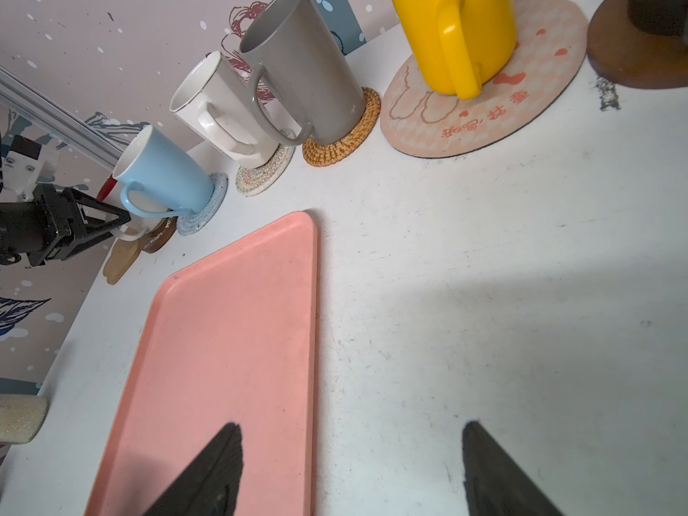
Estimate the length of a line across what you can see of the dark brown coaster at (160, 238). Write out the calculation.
Physical size ≈ 7.7 cm
Edges: (142, 250), (176, 221)
Size in pixels = √((176 − 142)² + (250 − 221)²) = 45 px
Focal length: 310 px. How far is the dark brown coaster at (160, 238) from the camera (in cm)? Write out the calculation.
Depth = focal length × physical size ÷ size in pixels = 310 × 7.7 ÷ 45 = 53.0 cm
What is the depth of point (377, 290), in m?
0.24
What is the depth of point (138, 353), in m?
0.38
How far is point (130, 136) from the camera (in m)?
0.69
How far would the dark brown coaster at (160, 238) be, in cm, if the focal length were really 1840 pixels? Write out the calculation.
Depth = focal length × physical size ÷ size in pixels = 1840 × 7.7 ÷ 45 = 314.8 cm
